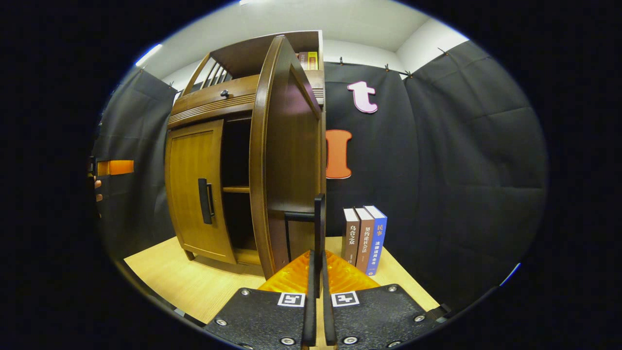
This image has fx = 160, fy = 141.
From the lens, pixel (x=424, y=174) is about 845 mm away.
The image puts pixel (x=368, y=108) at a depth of 919 mm.
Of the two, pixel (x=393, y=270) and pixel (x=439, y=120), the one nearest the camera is pixel (x=393, y=270).
